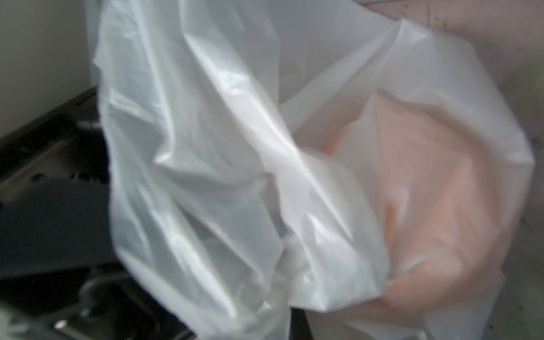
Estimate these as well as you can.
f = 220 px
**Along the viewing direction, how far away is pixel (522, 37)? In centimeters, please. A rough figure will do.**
9

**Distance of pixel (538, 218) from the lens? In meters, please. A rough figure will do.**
0.08

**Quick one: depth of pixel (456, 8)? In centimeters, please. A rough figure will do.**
11

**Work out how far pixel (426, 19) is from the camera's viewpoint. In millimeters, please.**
111

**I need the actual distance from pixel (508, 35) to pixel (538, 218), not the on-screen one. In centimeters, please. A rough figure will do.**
8

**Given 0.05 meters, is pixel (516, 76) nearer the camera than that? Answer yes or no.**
no

